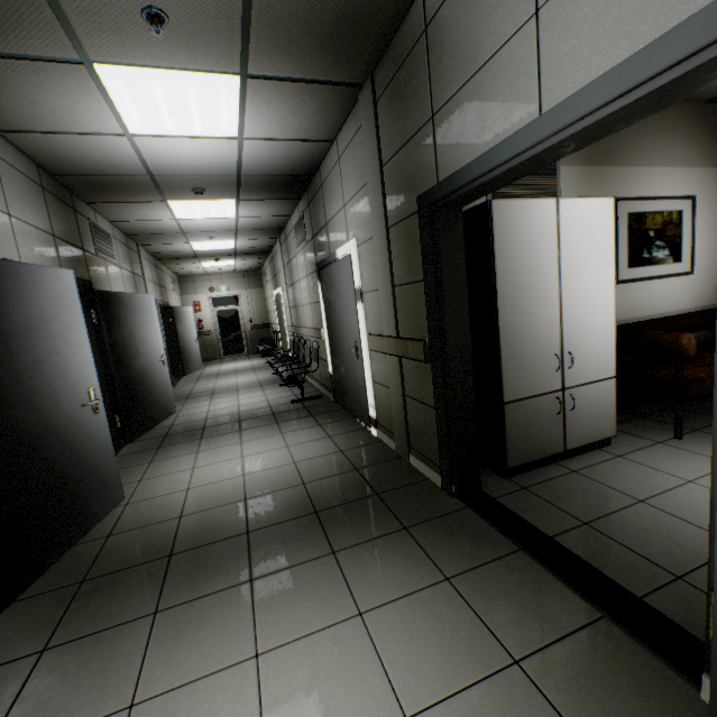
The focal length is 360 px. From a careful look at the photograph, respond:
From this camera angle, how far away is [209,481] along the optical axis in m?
3.44

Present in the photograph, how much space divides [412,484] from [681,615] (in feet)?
5.56

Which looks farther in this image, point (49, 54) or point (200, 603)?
point (49, 54)

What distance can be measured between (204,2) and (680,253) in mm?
5162

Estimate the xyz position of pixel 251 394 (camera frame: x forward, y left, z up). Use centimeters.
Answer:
(710, 211, -71)

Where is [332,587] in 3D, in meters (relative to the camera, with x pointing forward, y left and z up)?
(1.97, 0.14, -1.25)

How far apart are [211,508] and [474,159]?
310cm

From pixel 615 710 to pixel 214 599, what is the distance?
1.84m

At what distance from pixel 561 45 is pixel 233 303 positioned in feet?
46.2

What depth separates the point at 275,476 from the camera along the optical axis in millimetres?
3393

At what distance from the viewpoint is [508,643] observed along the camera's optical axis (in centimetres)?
154

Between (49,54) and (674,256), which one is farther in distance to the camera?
(674,256)

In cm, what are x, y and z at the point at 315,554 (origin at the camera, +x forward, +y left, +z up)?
(224, 27, -123)

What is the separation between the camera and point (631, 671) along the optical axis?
138 centimetres

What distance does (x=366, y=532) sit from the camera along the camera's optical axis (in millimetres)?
2404

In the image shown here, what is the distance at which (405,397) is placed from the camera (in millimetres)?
3264

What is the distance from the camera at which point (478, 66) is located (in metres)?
1.82

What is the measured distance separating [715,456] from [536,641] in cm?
106

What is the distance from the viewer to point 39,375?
2479mm

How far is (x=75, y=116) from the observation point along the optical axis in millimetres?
2945

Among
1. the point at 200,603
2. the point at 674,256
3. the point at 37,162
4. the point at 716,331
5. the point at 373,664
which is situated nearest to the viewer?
the point at 716,331

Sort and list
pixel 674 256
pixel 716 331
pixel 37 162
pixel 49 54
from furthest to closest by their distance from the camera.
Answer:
pixel 674 256 → pixel 37 162 → pixel 49 54 → pixel 716 331

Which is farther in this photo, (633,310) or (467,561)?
(633,310)
